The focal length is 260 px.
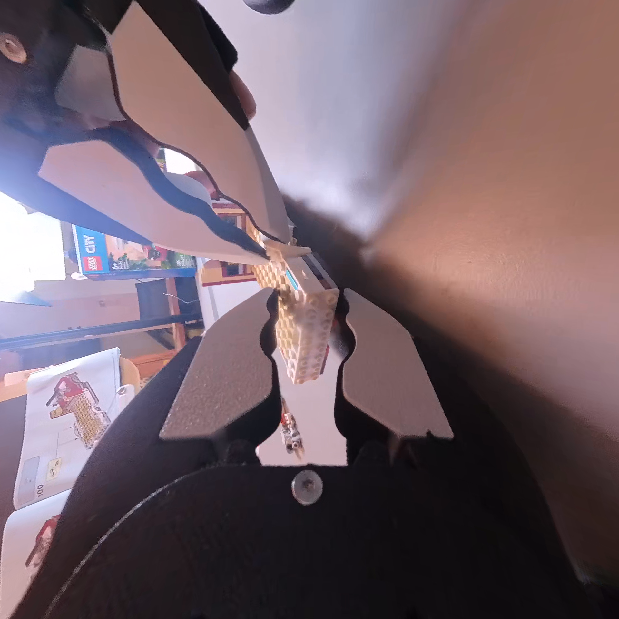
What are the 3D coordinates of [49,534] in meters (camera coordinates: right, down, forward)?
(-0.316, 0.273, 0.315)

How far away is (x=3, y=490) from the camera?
343mm

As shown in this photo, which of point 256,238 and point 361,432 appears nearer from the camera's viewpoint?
point 361,432

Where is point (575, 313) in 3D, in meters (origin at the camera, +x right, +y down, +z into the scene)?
(0.069, 0.001, 0.068)

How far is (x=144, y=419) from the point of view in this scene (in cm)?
6.6

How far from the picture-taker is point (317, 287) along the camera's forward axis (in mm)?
114

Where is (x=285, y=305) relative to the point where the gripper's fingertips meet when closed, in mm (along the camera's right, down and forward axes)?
(-12, 7, -11)

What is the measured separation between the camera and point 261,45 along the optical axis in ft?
0.65

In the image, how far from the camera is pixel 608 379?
64 mm

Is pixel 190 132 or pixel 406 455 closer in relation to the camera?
pixel 406 455

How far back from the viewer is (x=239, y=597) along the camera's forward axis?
38 millimetres

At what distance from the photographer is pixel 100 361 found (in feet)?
1.41

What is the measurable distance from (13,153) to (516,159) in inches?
6.31

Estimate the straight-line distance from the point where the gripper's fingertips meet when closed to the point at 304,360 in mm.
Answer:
37

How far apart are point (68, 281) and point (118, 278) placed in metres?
4.83

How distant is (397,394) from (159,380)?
2.72 inches

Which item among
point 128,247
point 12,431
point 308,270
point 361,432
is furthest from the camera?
point 128,247

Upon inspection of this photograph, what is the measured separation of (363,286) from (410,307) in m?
0.03

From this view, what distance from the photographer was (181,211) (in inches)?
4.37

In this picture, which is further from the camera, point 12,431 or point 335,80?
point 12,431

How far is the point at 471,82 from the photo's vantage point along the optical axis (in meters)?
0.08

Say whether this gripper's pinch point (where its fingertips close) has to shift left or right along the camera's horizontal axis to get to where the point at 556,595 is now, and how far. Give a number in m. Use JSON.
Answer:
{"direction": "right", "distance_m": 0.039}

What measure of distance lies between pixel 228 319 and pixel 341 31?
14.8 centimetres

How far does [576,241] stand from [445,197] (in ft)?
0.13

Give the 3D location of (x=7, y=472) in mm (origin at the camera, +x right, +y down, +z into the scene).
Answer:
(-409, 222, 352)

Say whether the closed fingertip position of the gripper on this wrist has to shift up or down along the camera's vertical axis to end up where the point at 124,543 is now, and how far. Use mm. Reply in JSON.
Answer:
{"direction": "down", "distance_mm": 47}

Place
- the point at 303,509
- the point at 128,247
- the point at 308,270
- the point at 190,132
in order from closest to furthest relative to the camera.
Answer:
the point at 303,509 → the point at 190,132 → the point at 308,270 → the point at 128,247
